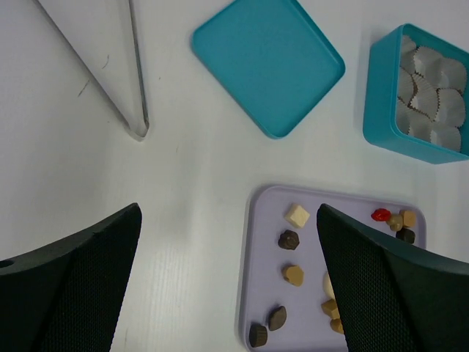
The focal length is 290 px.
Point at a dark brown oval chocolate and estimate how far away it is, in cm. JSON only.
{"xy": [289, 241], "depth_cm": 37.5}
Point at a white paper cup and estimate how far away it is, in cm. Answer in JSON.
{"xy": [451, 106], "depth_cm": 50.3}
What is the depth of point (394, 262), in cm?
8.2
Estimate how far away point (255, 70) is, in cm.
40.7
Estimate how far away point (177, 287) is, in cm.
34.1
